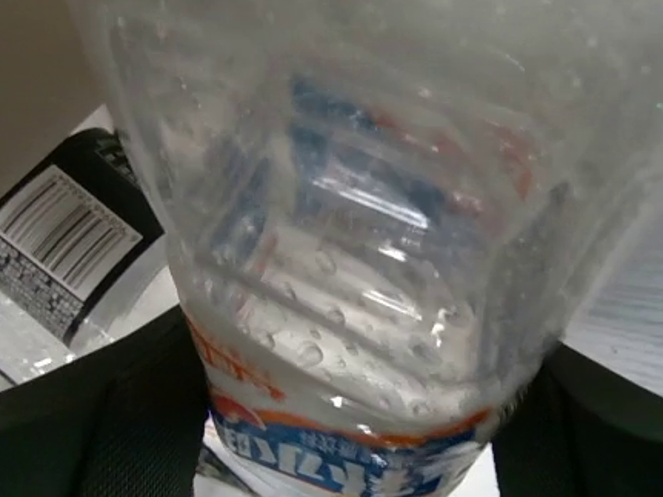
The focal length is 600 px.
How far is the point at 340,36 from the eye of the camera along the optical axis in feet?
0.368

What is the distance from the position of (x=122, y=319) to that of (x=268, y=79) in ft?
0.341

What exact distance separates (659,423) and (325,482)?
0.217ft

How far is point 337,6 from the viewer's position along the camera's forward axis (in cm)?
10.9

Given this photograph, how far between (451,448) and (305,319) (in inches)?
1.26

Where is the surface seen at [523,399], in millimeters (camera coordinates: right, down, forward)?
(32, 25, 100)

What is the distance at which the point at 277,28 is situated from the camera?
11.7 cm

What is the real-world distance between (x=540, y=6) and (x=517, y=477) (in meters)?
0.080

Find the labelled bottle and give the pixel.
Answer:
(393, 165)

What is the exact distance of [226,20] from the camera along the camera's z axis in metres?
0.122

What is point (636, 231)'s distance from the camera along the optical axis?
123 millimetres

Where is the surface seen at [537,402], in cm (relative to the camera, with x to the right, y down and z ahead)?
(3.2, 2.4, 9.1)

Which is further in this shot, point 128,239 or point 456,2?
point 128,239

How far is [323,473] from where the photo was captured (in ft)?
0.370

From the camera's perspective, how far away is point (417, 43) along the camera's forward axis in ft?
0.350

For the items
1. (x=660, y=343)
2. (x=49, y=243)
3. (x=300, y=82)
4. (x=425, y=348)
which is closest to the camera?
(x=425, y=348)

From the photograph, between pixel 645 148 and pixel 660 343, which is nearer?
pixel 645 148

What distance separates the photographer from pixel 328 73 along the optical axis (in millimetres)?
114
